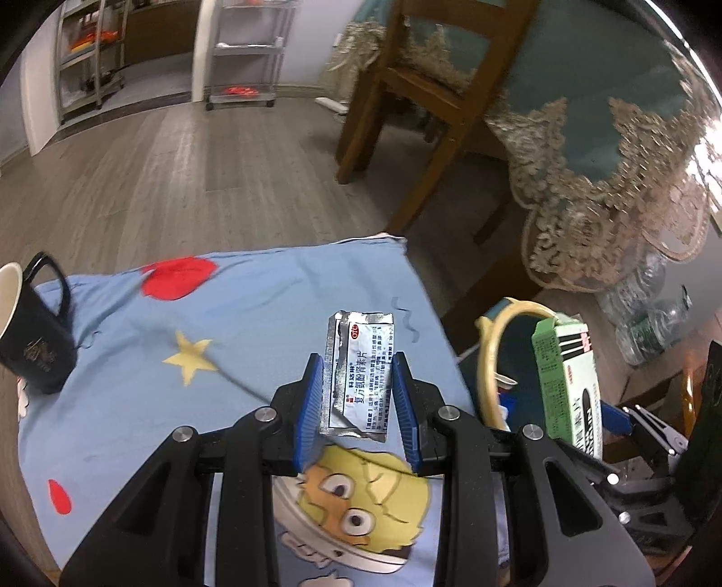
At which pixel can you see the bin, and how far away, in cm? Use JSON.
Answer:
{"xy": [488, 357], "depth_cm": 27.2}

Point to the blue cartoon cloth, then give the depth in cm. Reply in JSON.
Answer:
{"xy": [253, 316], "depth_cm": 25.9}

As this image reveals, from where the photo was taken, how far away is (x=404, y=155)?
1085mm

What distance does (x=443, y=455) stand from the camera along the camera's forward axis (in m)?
0.065

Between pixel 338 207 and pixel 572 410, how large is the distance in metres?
0.743

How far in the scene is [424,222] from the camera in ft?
2.746

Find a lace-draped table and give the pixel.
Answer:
[609,136]

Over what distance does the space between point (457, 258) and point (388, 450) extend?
26.77 inches

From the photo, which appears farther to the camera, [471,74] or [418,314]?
[471,74]

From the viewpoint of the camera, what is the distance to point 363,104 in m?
0.672

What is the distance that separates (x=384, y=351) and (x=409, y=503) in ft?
0.603

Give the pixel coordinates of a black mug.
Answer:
[32, 334]

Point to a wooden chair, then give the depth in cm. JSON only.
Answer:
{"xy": [424, 104], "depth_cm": 46.7}

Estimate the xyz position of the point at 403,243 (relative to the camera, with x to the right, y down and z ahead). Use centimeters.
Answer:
(7.5, -8.5, 44.1)

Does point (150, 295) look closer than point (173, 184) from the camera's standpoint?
Yes

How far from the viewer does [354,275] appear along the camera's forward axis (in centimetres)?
31.8

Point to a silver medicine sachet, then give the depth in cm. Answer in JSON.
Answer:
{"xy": [361, 375], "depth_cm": 11.8}

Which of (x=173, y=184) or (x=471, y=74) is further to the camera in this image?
(x=173, y=184)

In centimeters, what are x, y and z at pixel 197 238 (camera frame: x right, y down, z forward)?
(-38.1, -13.7, 57.3)

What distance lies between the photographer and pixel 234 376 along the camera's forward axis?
221 millimetres

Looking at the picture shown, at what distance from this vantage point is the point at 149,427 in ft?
0.555

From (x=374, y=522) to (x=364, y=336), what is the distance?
7.30 inches

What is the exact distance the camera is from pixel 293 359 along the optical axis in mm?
248
